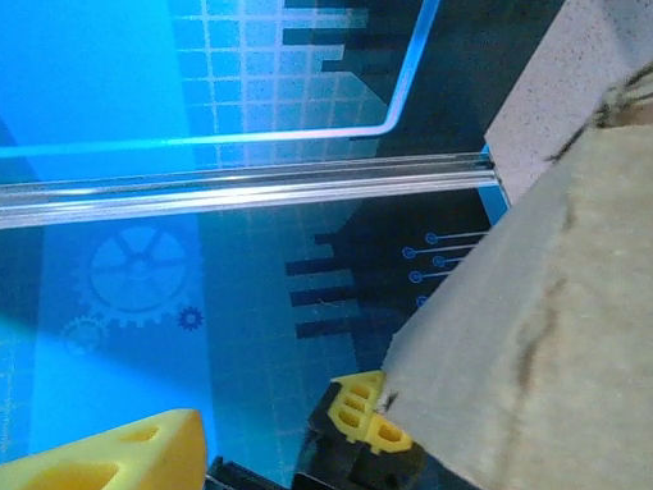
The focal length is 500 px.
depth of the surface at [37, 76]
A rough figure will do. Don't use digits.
Five hundred millimetres
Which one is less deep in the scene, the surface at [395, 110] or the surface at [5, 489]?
The surface at [5, 489]
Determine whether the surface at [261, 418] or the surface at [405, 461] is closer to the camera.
The surface at [405, 461]
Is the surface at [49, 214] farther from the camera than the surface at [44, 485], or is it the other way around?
The surface at [49, 214]
